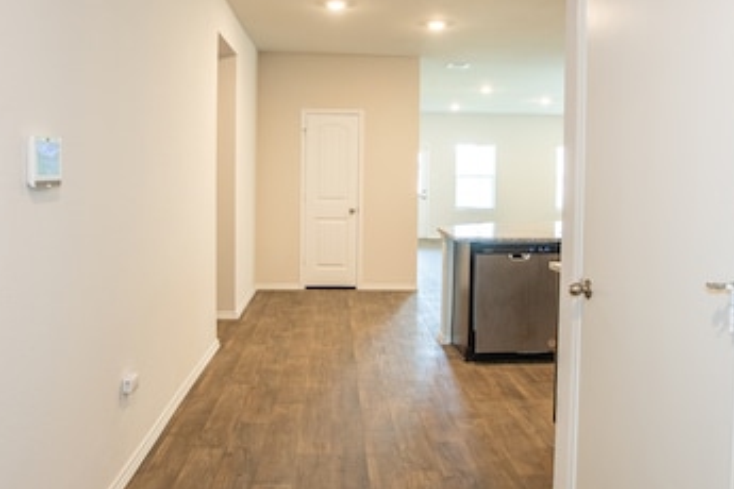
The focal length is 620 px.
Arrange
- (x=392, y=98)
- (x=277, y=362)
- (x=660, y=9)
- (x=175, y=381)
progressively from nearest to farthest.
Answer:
1. (x=660, y=9)
2. (x=175, y=381)
3. (x=277, y=362)
4. (x=392, y=98)

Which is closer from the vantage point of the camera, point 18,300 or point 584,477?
point 18,300

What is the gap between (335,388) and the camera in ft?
12.6

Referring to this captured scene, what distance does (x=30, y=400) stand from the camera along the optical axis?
5.84 ft

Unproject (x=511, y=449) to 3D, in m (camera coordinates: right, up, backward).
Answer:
(0.68, -0.96, -3.01)

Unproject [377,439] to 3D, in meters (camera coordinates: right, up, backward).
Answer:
(0.05, -0.94, -3.11)

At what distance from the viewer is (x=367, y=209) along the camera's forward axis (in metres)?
6.98

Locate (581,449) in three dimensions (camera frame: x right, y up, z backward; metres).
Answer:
(0.74, -0.70, -2.18)

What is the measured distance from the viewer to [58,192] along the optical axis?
6.21 ft

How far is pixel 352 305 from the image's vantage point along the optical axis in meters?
6.24

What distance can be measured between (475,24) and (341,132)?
209cm

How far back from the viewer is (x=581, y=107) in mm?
2119

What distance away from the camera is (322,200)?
273 inches

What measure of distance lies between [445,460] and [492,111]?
9.64 meters

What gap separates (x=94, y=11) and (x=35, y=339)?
112 centimetres

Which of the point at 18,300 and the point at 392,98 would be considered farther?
the point at 392,98

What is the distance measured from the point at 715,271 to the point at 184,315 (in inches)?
114

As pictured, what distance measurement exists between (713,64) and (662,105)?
228mm

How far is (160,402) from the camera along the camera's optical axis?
3141 mm

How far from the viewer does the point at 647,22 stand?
1.66m

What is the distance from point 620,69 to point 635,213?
0.45 metres

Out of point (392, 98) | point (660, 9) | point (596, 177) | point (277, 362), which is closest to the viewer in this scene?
point (660, 9)

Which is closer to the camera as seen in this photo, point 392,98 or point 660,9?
point 660,9
